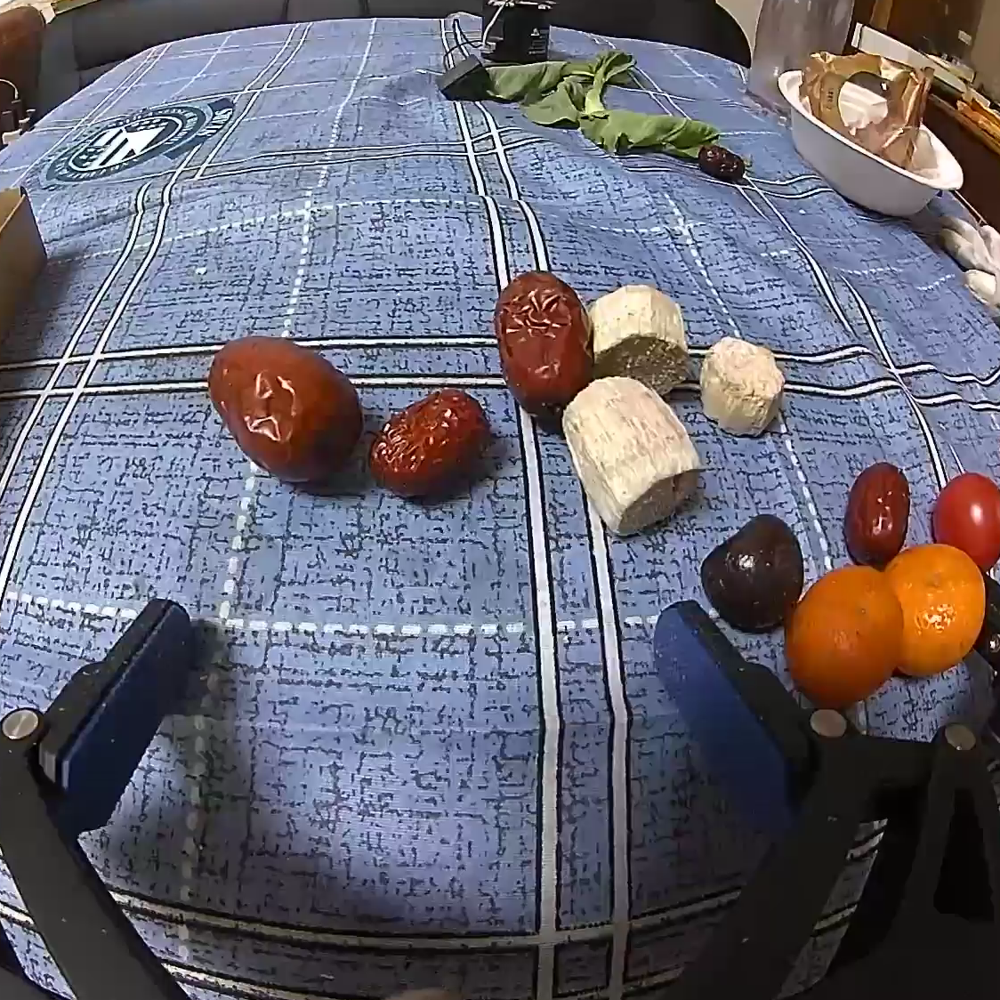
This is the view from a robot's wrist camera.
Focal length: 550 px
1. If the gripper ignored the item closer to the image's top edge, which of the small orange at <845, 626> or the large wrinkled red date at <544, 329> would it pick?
the small orange
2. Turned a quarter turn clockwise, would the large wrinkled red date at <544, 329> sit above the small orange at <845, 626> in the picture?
yes
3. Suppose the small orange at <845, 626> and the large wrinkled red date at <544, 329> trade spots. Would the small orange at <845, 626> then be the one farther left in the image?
yes
